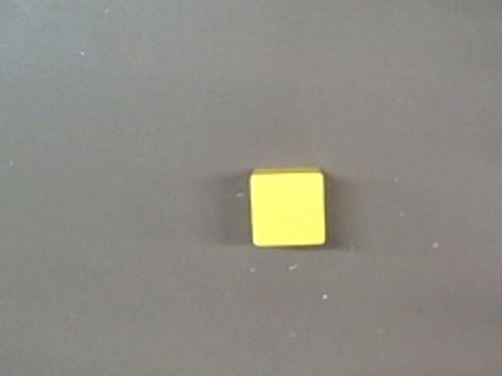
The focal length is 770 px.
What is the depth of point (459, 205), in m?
0.585
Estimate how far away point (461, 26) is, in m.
0.562
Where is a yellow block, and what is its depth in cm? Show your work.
Pixel: (287, 195)
Endpoints: (286, 170), (289, 246)
Size in the image = sqrt((289 - 286)^2 + (246 - 170)^2) = 76 px
Real size ≈ 5.2 cm
Depth = focal length * real size / size in the image = 770 * 5.2 / 76 = 52.7 cm
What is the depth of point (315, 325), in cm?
59.5
